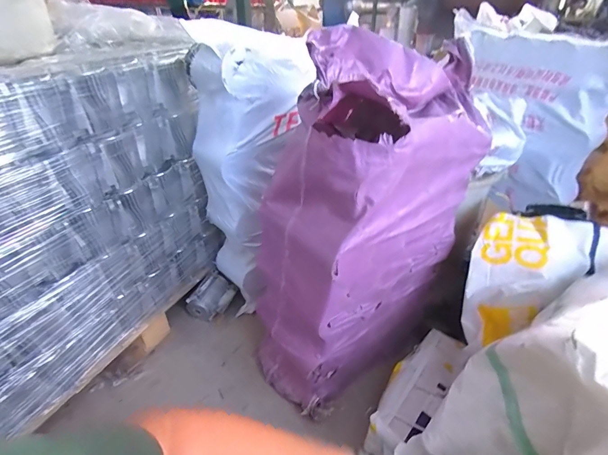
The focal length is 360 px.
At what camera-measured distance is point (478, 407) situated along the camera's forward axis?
0.625 m

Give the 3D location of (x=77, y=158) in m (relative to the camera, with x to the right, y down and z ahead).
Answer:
(-0.476, -0.145, 0.748)

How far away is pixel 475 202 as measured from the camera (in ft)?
3.761

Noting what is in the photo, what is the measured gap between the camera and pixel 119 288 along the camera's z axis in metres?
0.914

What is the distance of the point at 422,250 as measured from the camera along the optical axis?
33.24 inches

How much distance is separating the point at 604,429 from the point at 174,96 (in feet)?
3.418

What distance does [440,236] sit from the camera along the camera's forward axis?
0.863 m

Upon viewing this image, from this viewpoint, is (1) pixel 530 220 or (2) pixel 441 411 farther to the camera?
(1) pixel 530 220

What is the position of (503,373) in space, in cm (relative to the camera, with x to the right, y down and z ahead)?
(33.0, 24.2, 58.8)

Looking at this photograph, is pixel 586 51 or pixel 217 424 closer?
pixel 217 424

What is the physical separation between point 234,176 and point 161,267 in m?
0.349

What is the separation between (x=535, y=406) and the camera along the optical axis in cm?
53.2

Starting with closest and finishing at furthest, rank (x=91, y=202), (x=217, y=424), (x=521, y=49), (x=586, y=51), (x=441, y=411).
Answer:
(x=217, y=424) < (x=441, y=411) < (x=91, y=202) < (x=586, y=51) < (x=521, y=49)

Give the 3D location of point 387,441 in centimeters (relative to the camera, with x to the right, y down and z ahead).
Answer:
(18.9, 48.3, 80.3)

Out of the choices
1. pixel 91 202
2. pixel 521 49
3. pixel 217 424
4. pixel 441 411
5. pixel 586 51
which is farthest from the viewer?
pixel 521 49

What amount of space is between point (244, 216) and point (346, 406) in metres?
0.603

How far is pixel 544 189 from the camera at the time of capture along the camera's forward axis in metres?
1.179

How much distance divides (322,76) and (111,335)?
0.816 m

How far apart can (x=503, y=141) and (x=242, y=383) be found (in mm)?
1077

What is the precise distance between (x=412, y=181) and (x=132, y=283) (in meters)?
0.759

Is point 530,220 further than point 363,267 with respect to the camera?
Yes

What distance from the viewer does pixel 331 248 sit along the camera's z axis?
69.3 cm

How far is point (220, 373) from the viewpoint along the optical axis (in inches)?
42.41
